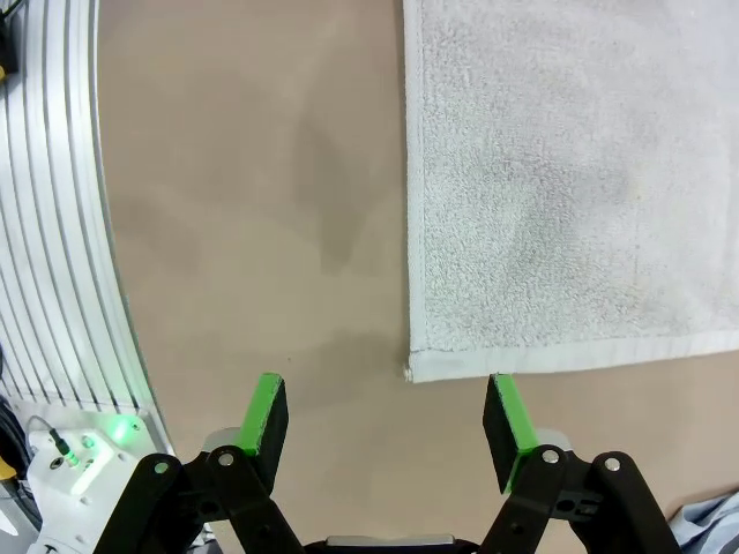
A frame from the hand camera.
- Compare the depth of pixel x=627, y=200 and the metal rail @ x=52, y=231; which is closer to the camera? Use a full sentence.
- Of pixel x=627, y=200 and the metal rail @ x=52, y=231, the lower depth value goes to pixel x=627, y=200.
